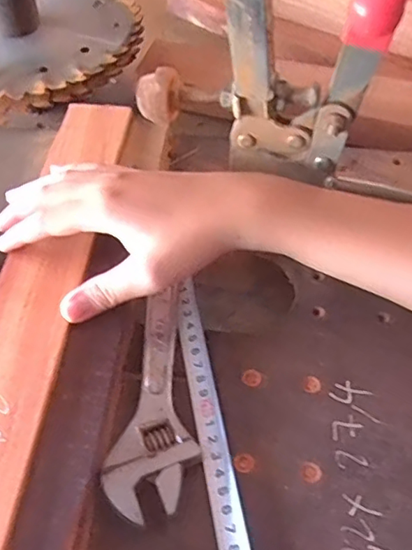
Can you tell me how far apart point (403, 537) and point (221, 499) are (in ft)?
0.31

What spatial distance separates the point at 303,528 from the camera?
0.932 ft

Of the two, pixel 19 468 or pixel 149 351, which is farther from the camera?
pixel 149 351

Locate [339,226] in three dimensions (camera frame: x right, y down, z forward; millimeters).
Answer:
(78, -28, 336)

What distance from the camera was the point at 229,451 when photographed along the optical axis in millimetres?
307

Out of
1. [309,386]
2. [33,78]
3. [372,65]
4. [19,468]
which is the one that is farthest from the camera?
[33,78]

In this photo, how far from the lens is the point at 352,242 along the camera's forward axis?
334 mm

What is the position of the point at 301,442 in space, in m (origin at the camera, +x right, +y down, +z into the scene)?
(0.054, 0.096, 0.314)

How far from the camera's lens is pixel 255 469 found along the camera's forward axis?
0.996ft

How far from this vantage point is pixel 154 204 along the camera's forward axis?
1.083 feet

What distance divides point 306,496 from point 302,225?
0.502 ft

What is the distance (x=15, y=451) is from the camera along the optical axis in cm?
27.7

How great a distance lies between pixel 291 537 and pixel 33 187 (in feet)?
0.89

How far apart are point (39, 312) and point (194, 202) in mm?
115

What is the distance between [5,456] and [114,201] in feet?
0.50

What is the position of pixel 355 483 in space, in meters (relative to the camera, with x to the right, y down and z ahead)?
(0.081, 0.114, 0.299)

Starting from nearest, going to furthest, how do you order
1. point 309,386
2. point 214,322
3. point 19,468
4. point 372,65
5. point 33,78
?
point 19,468, point 372,65, point 309,386, point 214,322, point 33,78

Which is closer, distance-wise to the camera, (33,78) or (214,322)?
(214,322)

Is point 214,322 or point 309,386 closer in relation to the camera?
point 309,386

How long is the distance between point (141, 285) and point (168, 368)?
0.178 feet

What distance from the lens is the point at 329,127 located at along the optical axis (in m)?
0.33

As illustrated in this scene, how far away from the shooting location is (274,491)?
0.29 m

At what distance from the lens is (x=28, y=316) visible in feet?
1.08
